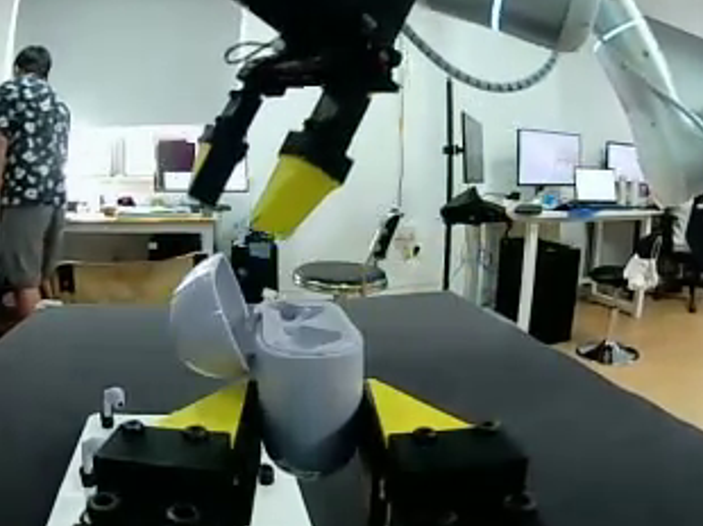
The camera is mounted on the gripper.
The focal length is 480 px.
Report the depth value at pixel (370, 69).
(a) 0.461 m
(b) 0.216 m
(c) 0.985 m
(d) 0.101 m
(b)
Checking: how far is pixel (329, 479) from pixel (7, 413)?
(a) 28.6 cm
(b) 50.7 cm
(a)
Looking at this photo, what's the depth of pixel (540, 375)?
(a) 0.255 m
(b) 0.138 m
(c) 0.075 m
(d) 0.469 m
(d)
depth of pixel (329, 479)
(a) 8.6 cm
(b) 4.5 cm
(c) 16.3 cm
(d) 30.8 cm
(d)
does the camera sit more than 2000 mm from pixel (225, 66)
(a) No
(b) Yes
(b)
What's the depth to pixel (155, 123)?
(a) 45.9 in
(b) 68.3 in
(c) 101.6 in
(c)
